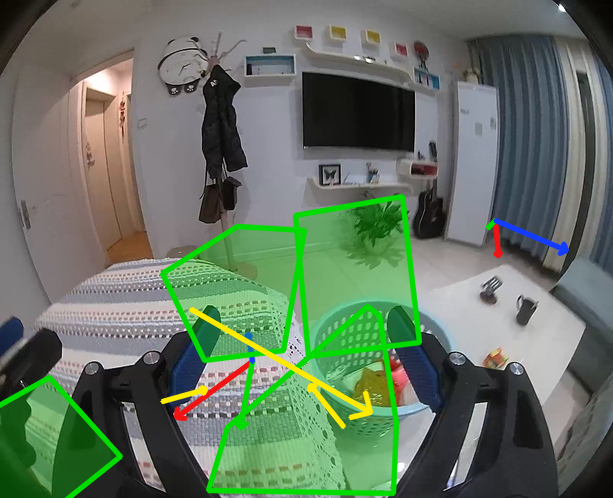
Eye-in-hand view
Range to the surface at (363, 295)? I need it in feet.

5.1

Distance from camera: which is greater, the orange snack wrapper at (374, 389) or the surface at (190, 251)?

surface at (190, 251)

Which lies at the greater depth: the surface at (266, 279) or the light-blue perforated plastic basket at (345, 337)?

surface at (266, 279)

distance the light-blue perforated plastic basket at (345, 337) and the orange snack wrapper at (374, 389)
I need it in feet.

0.4

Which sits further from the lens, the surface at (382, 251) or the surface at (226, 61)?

surface at (382, 251)

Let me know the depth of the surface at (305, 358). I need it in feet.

0.9

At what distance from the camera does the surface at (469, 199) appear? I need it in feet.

6.4

